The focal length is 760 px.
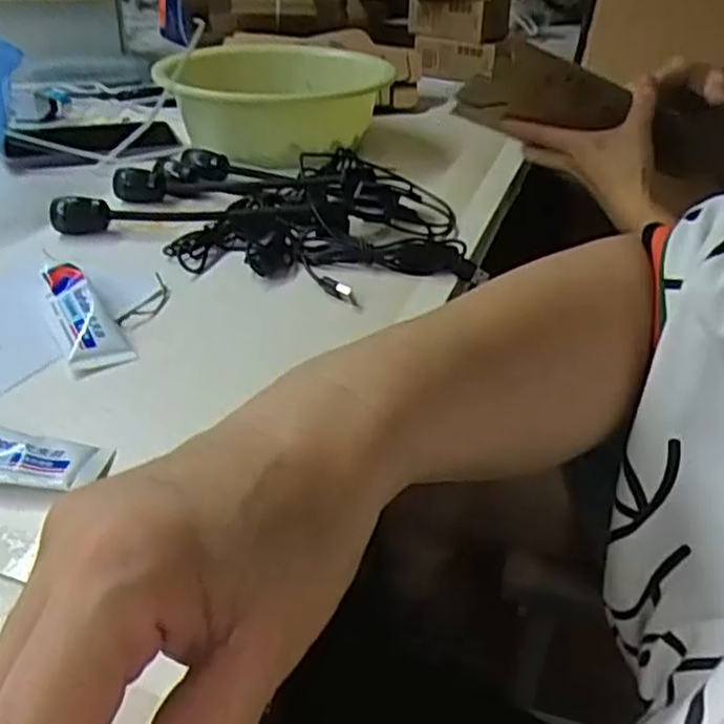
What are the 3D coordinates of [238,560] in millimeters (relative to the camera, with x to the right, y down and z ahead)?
(-27, 43, 165)

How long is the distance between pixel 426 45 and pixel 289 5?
8.06 inches

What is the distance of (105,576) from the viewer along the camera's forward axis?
15.2cm

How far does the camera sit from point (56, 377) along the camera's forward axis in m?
0.434

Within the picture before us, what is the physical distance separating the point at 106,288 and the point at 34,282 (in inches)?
1.81

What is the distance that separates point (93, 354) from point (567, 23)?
4.408 ft

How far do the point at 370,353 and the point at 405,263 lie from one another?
13.23 inches

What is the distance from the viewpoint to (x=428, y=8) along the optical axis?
1.035m

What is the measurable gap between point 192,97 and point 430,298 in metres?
0.332

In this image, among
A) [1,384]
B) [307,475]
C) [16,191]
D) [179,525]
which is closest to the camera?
[179,525]

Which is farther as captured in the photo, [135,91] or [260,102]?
[135,91]

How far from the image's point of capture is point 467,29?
104.7cm

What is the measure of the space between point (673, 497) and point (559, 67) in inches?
16.15

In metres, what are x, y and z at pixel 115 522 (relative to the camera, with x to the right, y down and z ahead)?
(-0.051, 0.033, 0.157)

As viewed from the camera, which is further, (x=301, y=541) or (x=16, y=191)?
(x=16, y=191)

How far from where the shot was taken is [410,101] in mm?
951

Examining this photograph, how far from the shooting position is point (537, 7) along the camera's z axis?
56.71 inches

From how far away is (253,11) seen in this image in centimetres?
107.0

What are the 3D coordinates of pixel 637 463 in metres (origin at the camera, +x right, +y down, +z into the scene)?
(0.112, 0.041, 0.309)

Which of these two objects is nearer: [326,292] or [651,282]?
[651,282]

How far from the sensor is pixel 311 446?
0.626 ft

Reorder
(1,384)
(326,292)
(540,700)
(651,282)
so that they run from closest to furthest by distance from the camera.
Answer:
(651,282), (1,384), (326,292), (540,700)

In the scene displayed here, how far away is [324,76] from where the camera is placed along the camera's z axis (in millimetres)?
839
